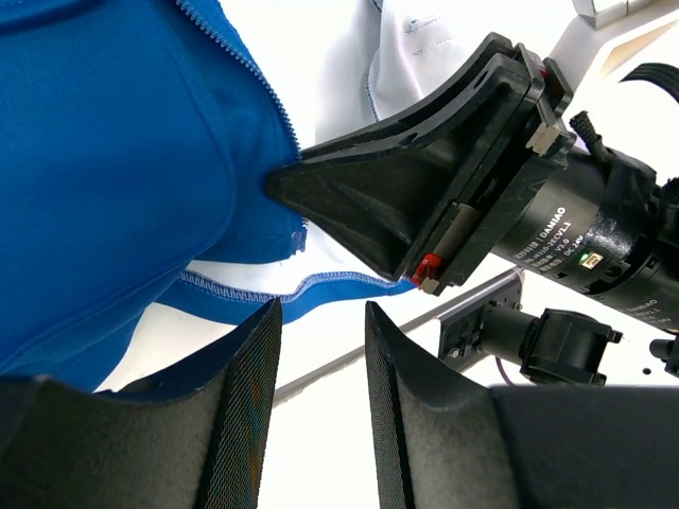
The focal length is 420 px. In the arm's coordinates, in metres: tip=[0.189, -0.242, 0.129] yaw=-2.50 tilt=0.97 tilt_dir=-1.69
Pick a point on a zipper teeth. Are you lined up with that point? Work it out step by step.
Zipper teeth: at (194, 16)
Spot straight below the gripper: (195, 257)
Error right in the picture: about -0.008 m
Error up in the picture: about 0.107 m
Picture right, in the arm's axes = (cos(yaw), sin(yaw)) = (cos(-2.50), sin(-2.50)) = (-0.801, -0.598)
Picture up, in the arm's axes = (-sin(yaw), cos(yaw)) = (0.598, -0.801)
Move = error right * picture right + error up * picture up = -0.008 * (-0.801, -0.598) + 0.107 * (0.598, -0.801) = (0.070, -0.081) m
New position = tip + move = (0.189, -0.242) + (0.070, -0.081) = (0.259, -0.323) m
Length of the move = sqrt(0.070^2 + (-0.081)^2) = 0.107 m
Lined up (within 0.02 m)? 0.107 >= 0.02, so no
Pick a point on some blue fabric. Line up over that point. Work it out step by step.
Blue fabric: at (144, 126)
Spot straight below the gripper: (195, 257)
Error right in the picture: about -0.026 m
Error up in the picture: about 0.064 m
Picture right, in the arm's axes = (cos(yaw), sin(yaw)) = (cos(-2.50), sin(-2.50)) = (-0.801, -0.598)
Picture up, in the arm's axes = (-sin(yaw), cos(yaw)) = (0.598, -0.801)
Move = error right * picture right + error up * picture up = -0.026 * (-0.801, -0.598) + 0.064 * (0.598, -0.801) = (0.059, -0.036) m
New position = tip + move = (0.189, -0.242) + (0.059, -0.036) = (0.248, -0.278) m
Length of the move = sqrt(0.059^2 + (-0.036)^2) = 0.069 m
Lined up before the move (within 0.02 m)? 0.069 >= 0.02, so no
